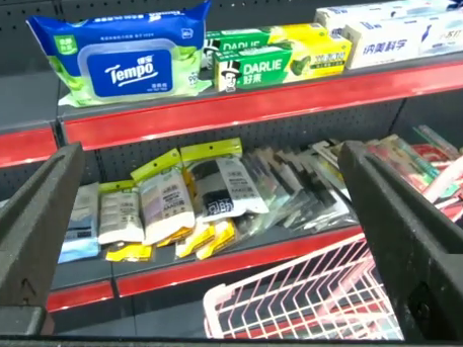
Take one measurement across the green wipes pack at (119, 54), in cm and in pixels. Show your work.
Real span: about 17.5 cm
Edges: (50, 61), (201, 48)
Span in the image = sqrt((201 - 50)^2 + (61 - 48)^2) = 152 px
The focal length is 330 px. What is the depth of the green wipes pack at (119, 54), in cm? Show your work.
Depth = focal length * real span / span in the image = 330 * 17.5 / 152 = 38.0 cm
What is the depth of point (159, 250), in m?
0.813
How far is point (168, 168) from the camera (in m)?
0.837
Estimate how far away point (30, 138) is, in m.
0.409
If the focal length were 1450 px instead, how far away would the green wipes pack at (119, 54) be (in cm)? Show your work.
Depth = focal length * real span / span in the image = 1450 * 17.5 / 152 = 166.9 cm
